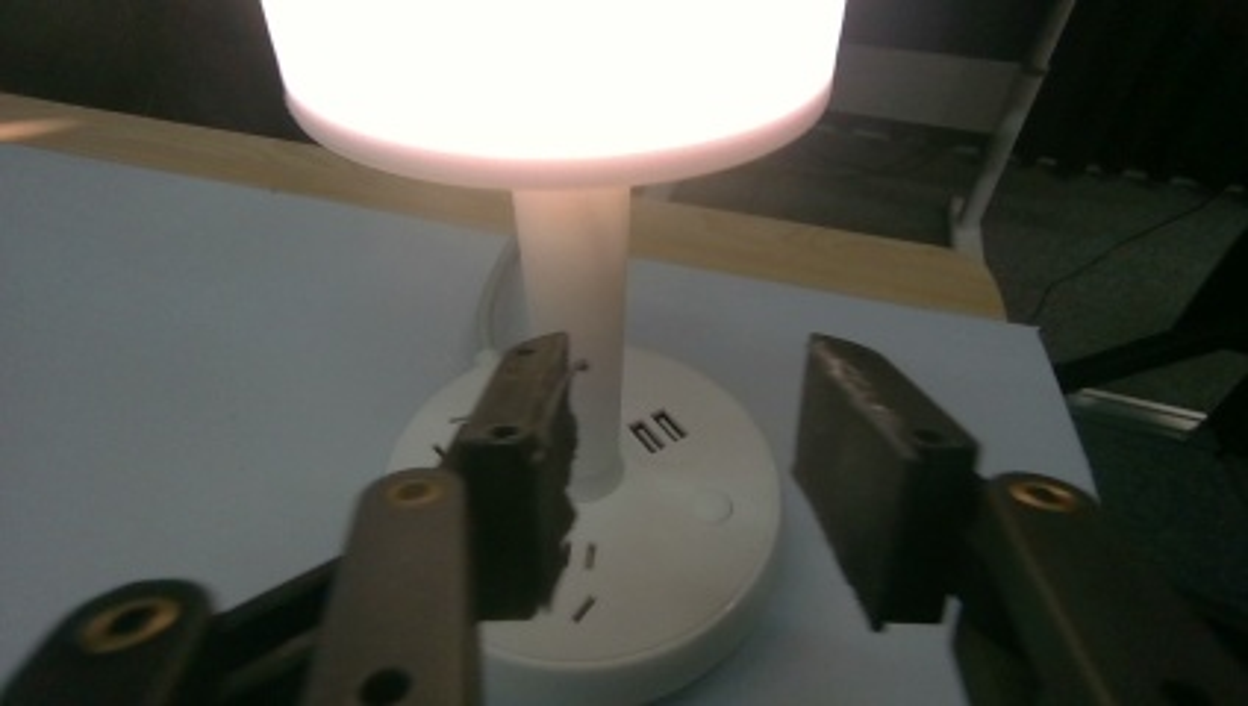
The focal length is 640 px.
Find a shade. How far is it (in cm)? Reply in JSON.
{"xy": [525, 95], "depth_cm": 8.3}
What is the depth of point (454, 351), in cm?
26.9
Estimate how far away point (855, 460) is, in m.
0.082
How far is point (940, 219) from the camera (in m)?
1.643
